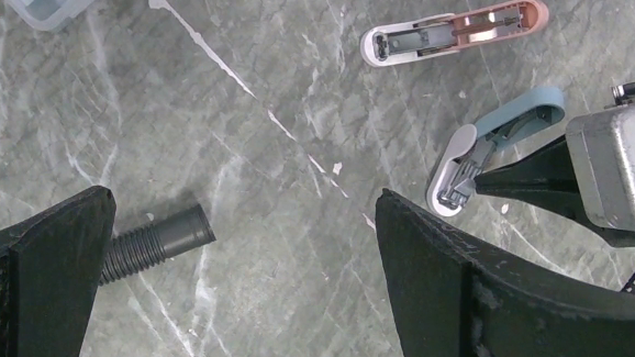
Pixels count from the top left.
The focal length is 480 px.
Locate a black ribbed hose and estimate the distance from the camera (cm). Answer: [154, 243], 27.7 cm
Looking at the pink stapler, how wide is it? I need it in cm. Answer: Around 2.6 cm, I'd say.
